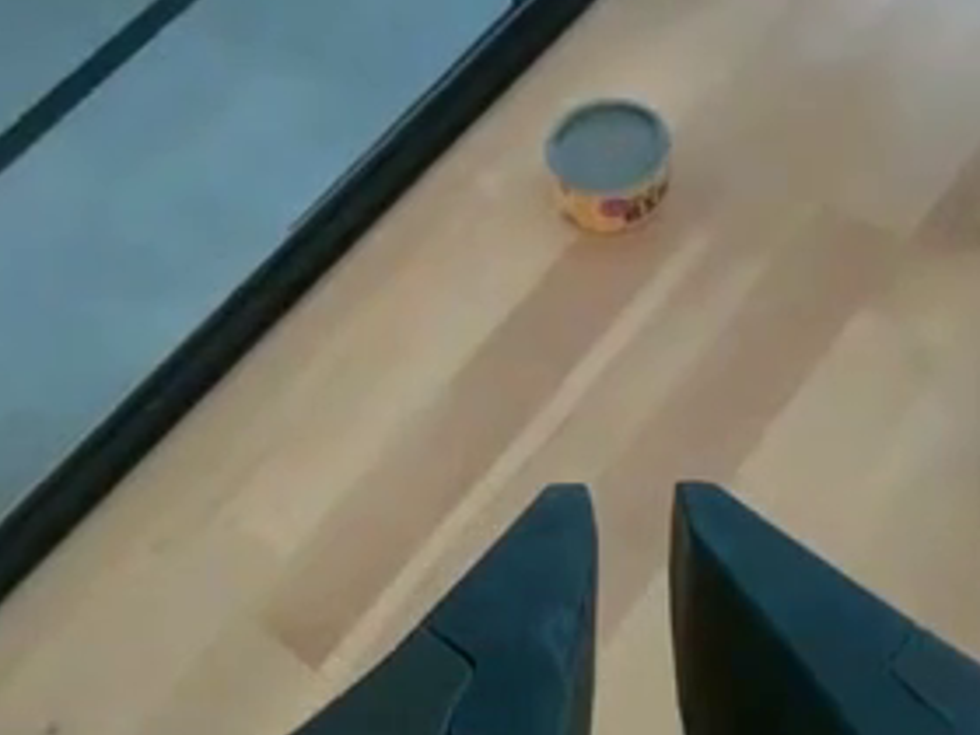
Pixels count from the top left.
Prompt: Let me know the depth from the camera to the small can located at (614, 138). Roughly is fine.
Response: Looks like 59 centimeters.

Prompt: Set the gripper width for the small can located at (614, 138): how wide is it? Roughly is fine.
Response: Close to 6 centimeters.

